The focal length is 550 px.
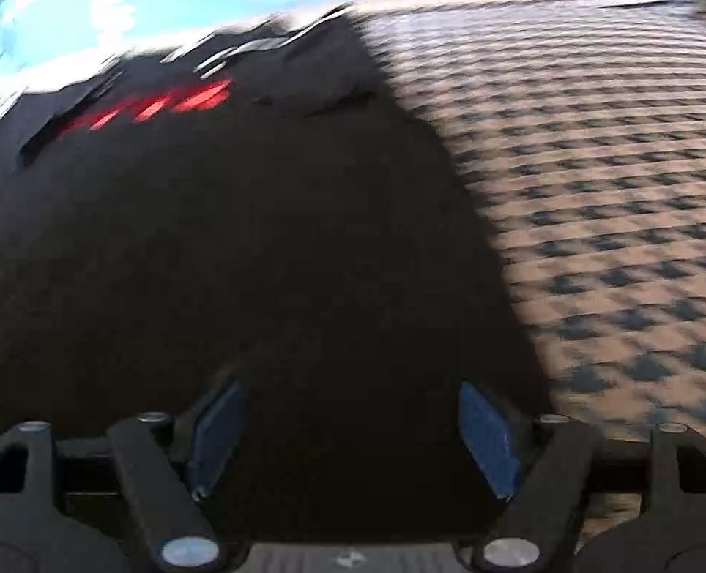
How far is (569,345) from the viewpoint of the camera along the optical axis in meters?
0.184

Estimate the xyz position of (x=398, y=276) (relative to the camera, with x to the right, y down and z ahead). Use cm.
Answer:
(1.8, -0.4, 22.3)

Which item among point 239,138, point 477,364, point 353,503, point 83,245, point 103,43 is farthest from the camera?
point 103,43

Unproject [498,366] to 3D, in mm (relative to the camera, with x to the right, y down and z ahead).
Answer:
(50, 28, 183)

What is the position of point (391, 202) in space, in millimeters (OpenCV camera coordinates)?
(19, -40, 260)

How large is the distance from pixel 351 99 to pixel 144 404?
0.239 metres

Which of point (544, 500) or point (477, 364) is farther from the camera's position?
point (477, 364)

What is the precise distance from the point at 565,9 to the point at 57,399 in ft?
1.731

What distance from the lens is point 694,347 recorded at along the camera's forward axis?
6.73 inches

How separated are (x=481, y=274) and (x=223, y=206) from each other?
139 millimetres

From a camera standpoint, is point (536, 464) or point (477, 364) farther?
point (477, 364)

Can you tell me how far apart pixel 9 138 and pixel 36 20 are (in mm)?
261

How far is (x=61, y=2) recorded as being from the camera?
20.79 inches

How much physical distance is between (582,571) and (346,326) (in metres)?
0.159

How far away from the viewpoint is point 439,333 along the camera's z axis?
0.651 feet

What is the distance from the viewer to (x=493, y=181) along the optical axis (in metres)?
0.261

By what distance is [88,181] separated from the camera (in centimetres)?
32.5

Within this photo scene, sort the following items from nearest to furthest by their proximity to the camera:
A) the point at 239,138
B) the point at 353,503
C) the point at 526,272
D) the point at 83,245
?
the point at 353,503
the point at 526,272
the point at 83,245
the point at 239,138

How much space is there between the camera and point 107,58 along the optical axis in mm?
518

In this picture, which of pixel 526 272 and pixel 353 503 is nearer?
pixel 353 503

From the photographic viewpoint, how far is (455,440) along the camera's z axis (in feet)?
0.546

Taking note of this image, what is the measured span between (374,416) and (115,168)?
0.255 meters

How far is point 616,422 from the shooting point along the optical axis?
158mm
